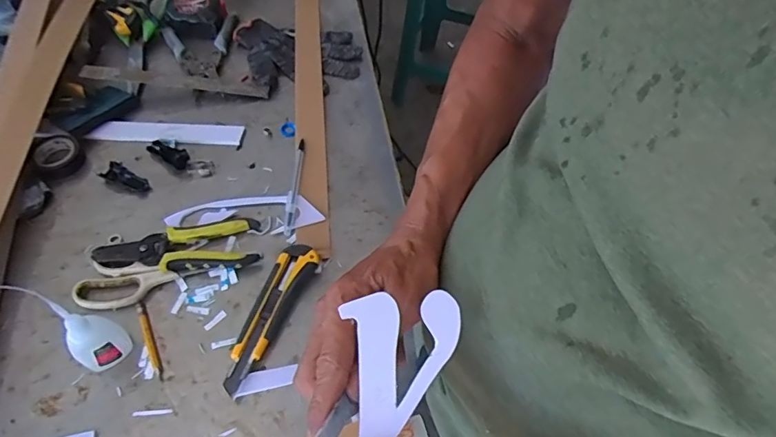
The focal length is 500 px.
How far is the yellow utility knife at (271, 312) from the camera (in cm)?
51.4
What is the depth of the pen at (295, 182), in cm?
61.3
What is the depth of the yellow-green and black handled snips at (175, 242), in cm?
55.6
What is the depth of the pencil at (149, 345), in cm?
50.1
